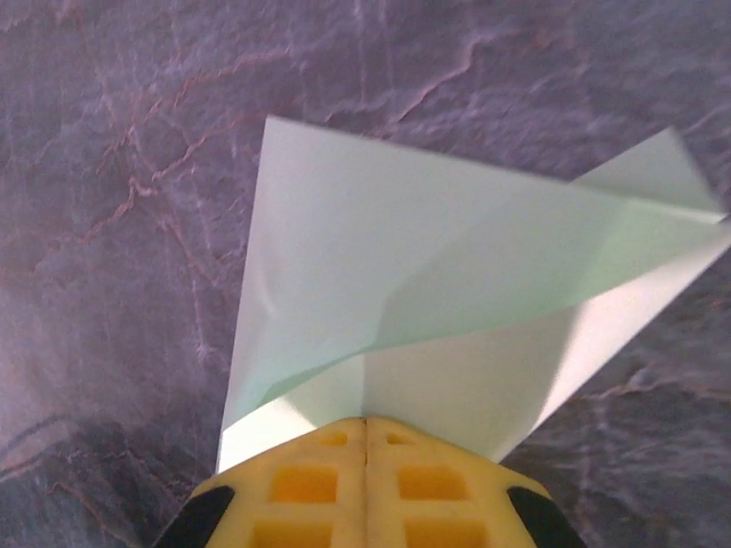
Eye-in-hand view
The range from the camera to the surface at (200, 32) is 109 millimetres.
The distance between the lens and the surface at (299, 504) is 60 millimetres.
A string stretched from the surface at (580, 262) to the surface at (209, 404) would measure 103 millimetres.
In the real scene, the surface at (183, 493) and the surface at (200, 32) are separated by 132 millimetres, point to point.
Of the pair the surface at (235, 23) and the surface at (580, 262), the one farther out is the surface at (235, 23).
